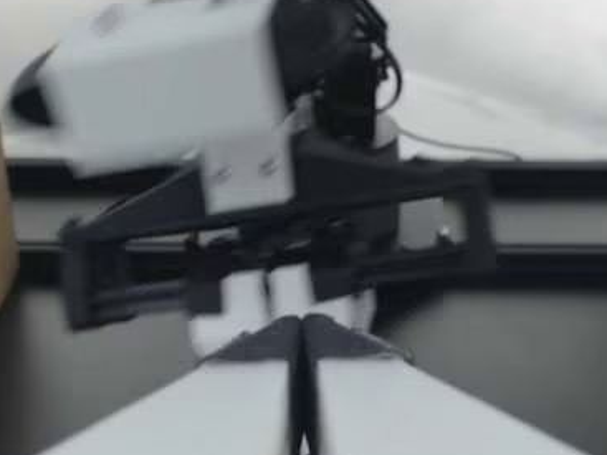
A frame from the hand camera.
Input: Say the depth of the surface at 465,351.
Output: Close to 680 mm.
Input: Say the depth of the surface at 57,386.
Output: Close to 651 mm.
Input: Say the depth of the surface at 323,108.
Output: Close to 755 mm.
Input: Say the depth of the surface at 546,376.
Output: Close to 654 mm.
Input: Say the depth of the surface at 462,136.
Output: Close to 1001 mm.
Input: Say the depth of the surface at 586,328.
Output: Close to 704 mm.
